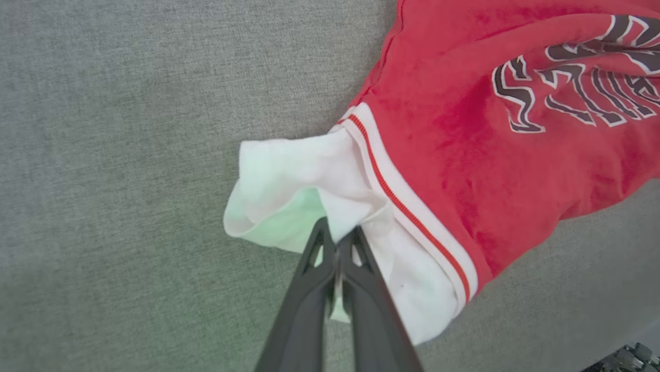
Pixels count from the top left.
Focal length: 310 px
How far does the camera sit from the surface at x=184, y=307 (inches)? Number only. Answer: 5.3
How far does the surface at x=314, y=69 sit from the white sleeve seen at x=294, y=169 (inches)? Number only. Answer: 2.3
Determine the distance from the surface at x=157, y=91 to the surface at x=135, y=211. Use inches. Number only. Answer: 2.1
